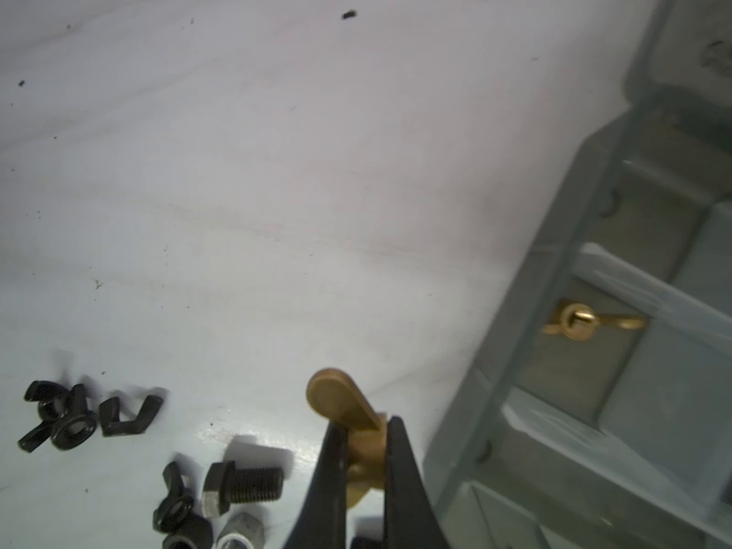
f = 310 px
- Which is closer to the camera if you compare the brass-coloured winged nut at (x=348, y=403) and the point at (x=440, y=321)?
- It's the brass-coloured winged nut at (x=348, y=403).
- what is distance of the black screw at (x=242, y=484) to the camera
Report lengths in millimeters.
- Close to 172 millimeters.
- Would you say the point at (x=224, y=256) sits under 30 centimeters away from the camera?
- yes
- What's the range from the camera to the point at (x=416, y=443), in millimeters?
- Its depth is about 177 millimeters.
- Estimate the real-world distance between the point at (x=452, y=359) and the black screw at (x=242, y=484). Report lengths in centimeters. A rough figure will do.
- About 13 centimeters.
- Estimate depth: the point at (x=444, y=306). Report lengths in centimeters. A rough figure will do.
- 17 centimeters from the camera.
